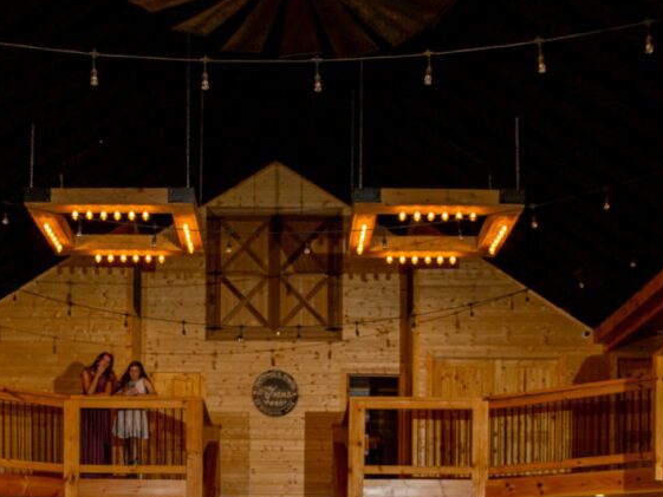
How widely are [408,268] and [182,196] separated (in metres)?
7.26

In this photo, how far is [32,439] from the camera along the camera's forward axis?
1826cm

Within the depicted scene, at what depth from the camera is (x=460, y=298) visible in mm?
21320

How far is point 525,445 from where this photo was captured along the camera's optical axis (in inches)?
729

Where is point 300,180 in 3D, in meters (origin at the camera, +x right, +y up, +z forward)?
(-0.42, 0.94, 21.49)

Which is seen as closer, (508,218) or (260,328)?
(508,218)

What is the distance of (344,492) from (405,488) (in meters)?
1.63

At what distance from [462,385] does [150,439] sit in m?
4.85

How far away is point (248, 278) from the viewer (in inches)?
839

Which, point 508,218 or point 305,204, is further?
point 305,204

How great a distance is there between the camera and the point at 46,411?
19.7 m

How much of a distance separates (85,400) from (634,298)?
22.3ft

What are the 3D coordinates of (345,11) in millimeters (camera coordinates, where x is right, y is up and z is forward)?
(111, 1922, 12744)

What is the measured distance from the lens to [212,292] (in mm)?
21196

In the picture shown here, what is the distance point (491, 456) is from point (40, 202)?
692cm

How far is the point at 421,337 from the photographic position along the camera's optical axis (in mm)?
21158

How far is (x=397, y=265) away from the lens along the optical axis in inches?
836

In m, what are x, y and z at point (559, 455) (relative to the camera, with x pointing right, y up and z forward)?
(2.63, -2.40, 18.25)

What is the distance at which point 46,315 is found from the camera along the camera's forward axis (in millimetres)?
21230

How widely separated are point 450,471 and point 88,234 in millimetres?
5210
